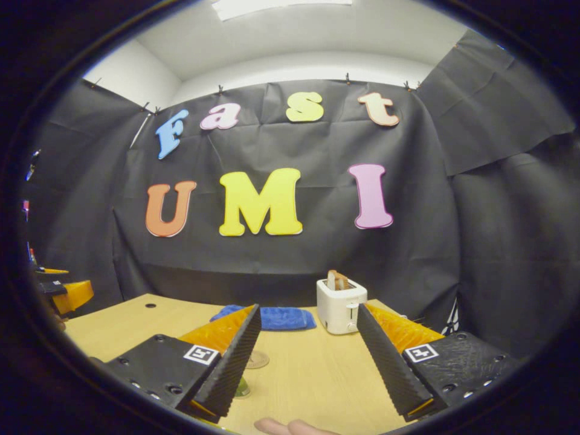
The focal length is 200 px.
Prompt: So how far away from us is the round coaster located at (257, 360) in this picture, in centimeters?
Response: Maybe 34.5 centimeters.

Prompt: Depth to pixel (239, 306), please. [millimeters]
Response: 684 millimeters or so.

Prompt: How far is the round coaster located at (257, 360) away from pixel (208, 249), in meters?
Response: That's roughly 0.570 meters.

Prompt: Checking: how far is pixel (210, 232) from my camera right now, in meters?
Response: I'd say 0.805 meters.

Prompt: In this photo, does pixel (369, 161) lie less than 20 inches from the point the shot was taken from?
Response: Nope.

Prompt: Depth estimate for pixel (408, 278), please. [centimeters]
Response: Pixel (408, 278) sits about 67.0 centimeters away.

